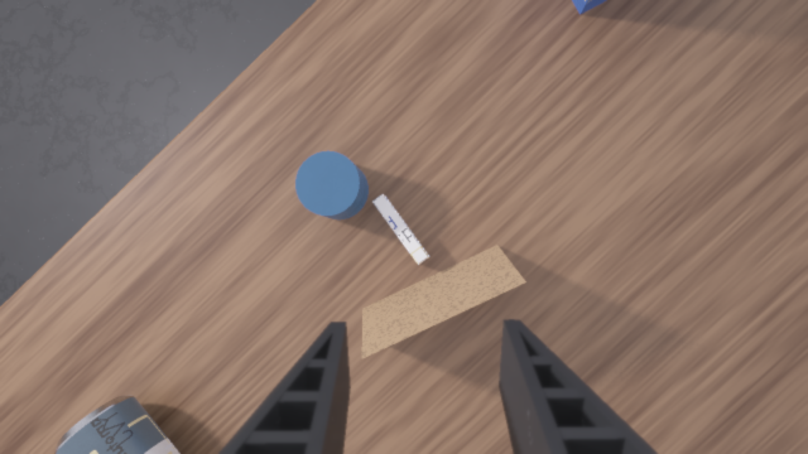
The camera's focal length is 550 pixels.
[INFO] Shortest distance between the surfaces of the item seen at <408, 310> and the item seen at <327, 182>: 59 millimetres
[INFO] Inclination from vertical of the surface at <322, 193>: 90 deg
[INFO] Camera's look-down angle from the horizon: 84 deg
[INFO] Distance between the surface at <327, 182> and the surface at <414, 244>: 68 millimetres
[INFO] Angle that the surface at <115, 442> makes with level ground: 40 deg
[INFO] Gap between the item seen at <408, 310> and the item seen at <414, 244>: 10 millimetres
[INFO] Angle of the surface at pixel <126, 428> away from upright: 29 deg
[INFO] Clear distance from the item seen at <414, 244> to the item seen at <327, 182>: 6 millimetres
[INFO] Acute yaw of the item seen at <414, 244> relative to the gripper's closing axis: 55 deg
